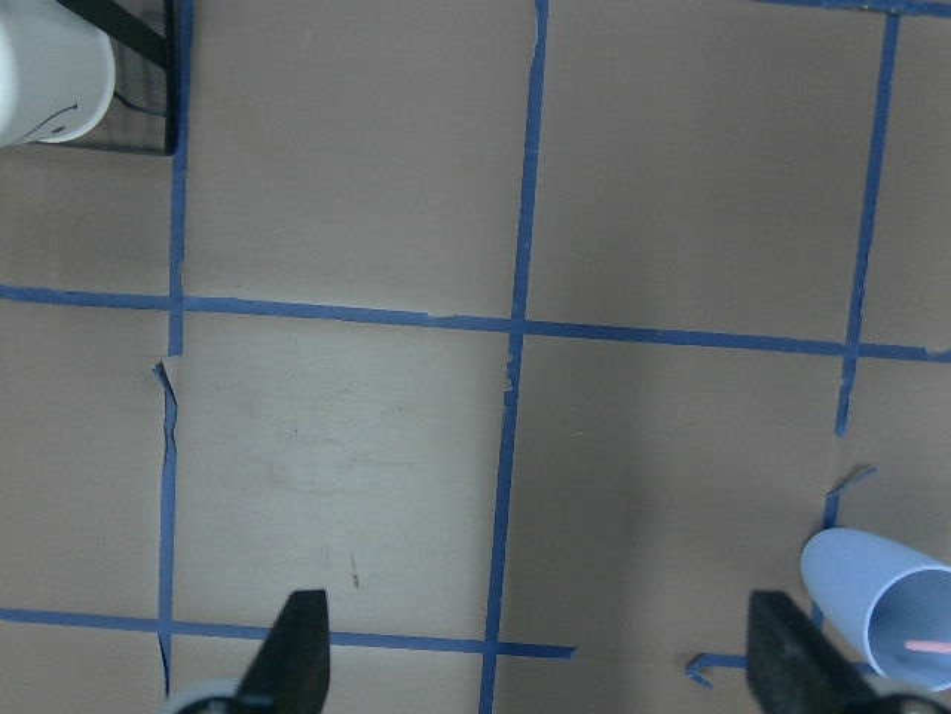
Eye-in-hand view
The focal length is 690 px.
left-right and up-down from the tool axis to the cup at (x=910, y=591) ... Right by 278 mm / down by 130 mm.
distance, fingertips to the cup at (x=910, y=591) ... 422 mm.
